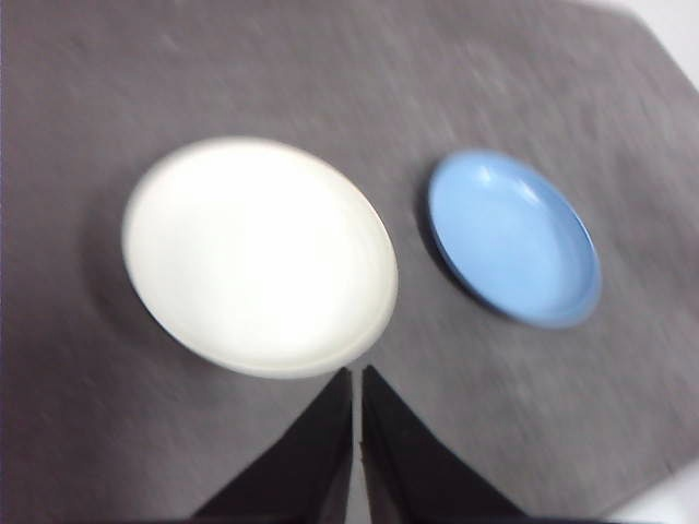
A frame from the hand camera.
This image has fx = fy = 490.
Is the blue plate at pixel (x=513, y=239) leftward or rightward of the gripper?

Should be right.

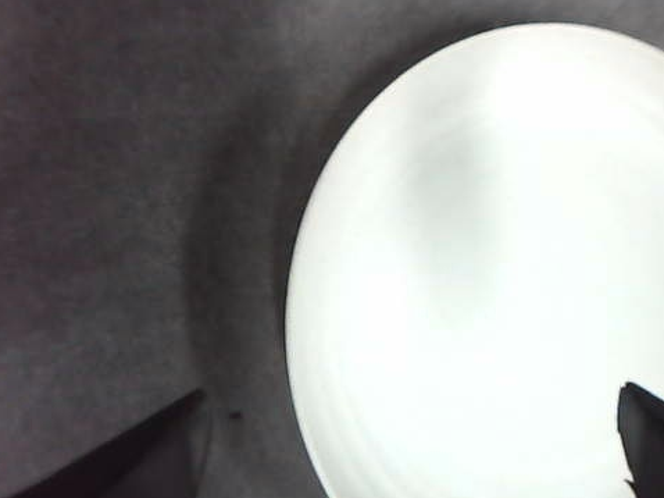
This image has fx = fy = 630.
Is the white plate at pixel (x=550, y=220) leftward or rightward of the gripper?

Should be right.

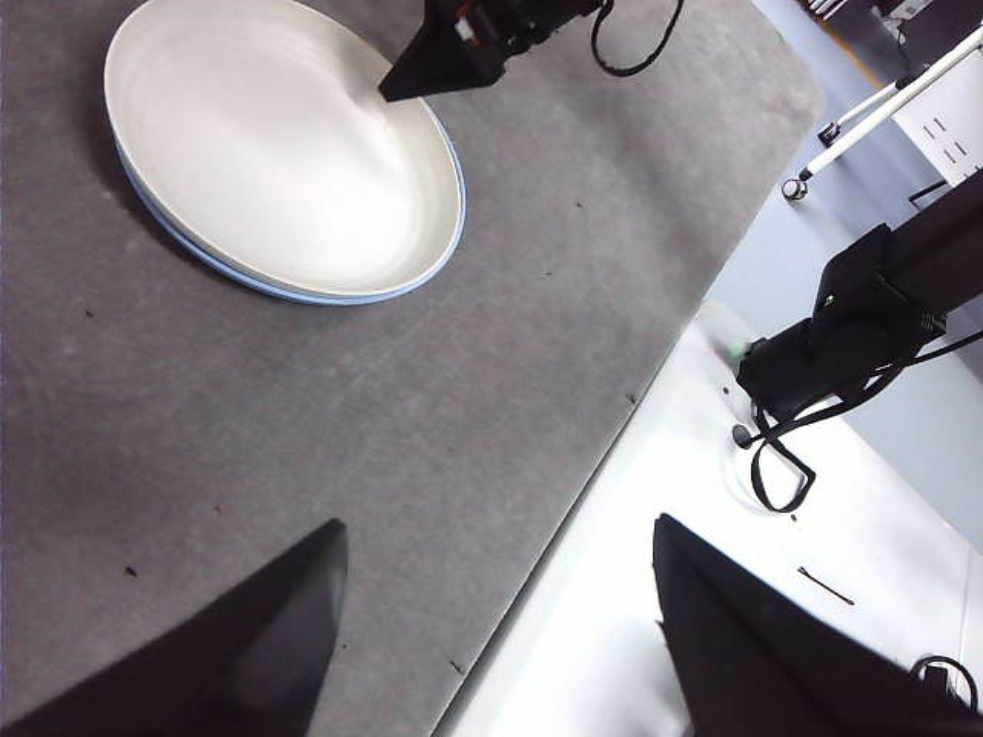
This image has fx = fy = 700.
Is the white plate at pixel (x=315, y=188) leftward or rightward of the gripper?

Should be left.

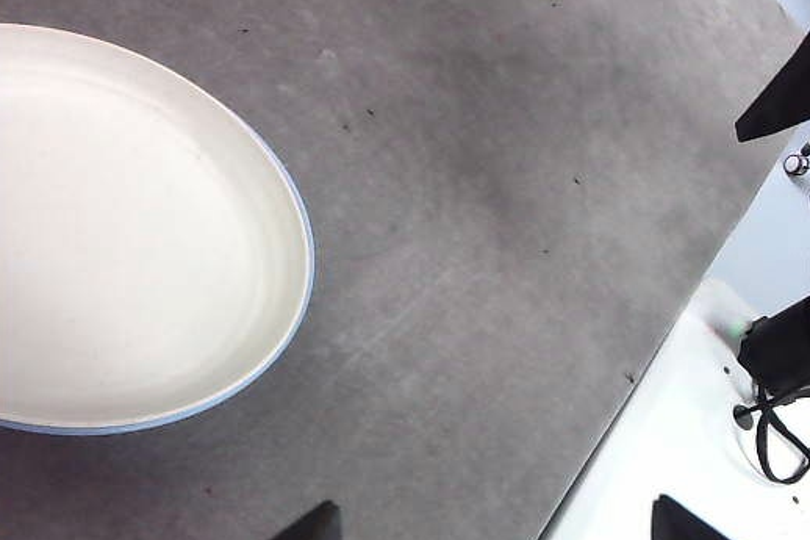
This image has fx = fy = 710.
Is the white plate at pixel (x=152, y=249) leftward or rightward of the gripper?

Should be left.

